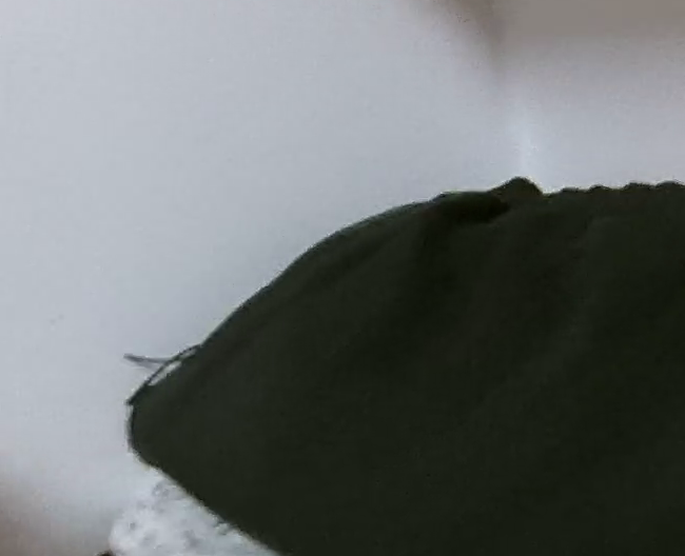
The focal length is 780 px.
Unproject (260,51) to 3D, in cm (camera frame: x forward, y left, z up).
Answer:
(42.6, 4.1, 12.5)

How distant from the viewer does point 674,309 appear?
258mm

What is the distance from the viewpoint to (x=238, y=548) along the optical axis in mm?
280

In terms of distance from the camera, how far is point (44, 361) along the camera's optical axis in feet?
1.188

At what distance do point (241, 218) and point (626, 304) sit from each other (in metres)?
0.222

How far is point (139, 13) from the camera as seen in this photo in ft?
1.263

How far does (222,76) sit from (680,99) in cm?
25.4

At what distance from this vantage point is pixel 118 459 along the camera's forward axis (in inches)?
15.20

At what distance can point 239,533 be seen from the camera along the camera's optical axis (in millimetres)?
286

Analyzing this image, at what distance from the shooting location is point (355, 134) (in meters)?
0.464

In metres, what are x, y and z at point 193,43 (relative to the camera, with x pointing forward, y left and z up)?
(0.403, 0.074, 0.124)

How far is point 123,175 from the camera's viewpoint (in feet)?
1.258

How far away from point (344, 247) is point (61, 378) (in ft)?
0.488

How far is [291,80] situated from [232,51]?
0.039 metres

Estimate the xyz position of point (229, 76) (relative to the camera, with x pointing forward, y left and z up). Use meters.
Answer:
(0.416, 0.057, 0.108)

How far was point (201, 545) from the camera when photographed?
11.34 inches

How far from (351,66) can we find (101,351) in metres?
0.219

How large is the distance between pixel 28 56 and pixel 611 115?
329mm
